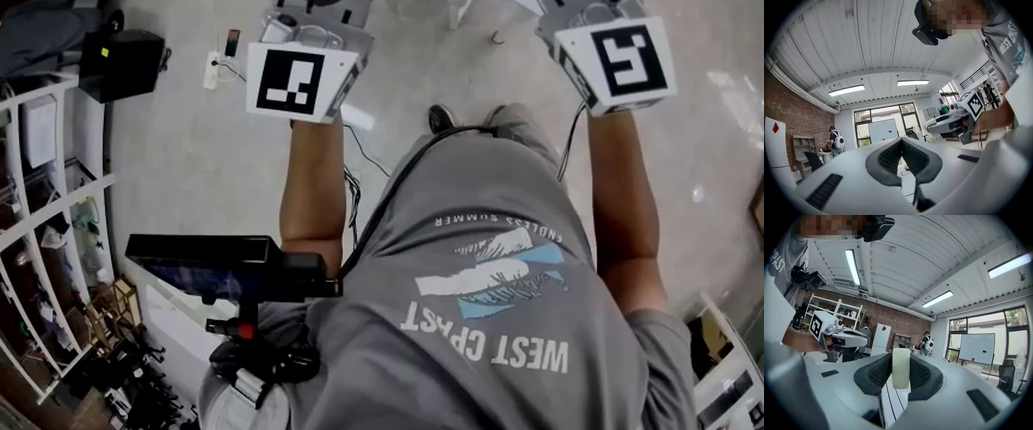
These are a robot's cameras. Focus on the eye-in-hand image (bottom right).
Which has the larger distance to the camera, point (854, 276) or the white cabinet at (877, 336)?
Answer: the white cabinet at (877, 336)
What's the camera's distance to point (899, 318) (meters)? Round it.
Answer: approximately 3.3 m
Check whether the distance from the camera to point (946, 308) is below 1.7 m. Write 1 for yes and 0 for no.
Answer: 0
